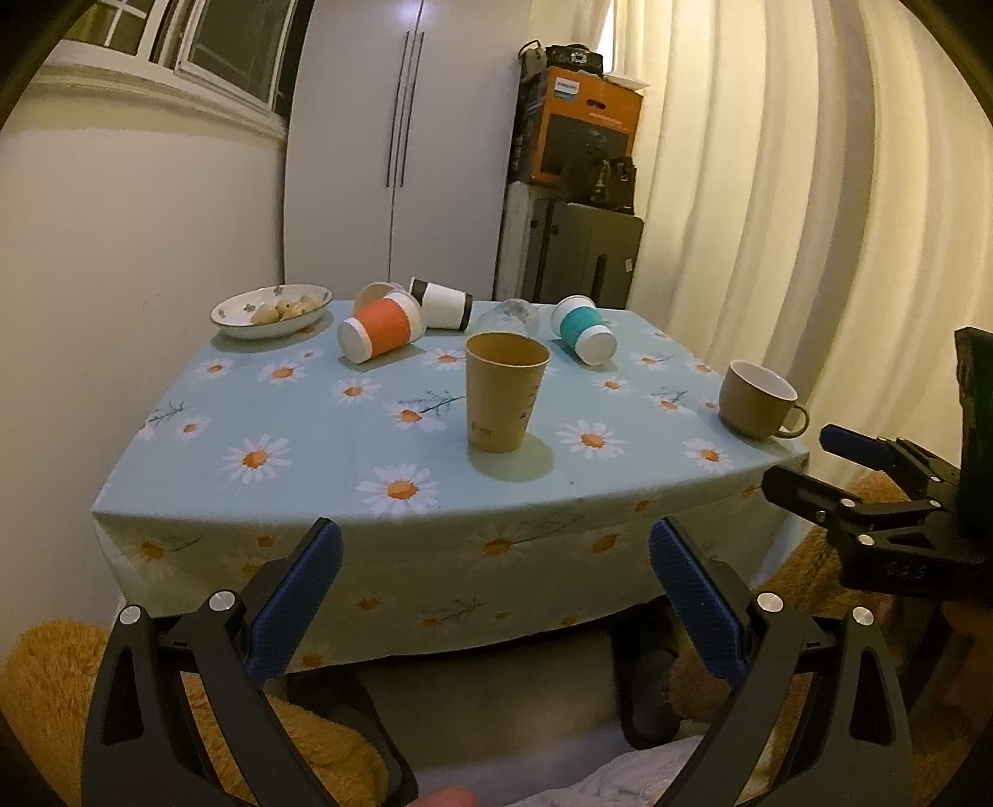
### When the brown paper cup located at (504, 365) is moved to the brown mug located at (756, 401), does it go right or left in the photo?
right

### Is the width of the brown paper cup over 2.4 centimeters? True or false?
true

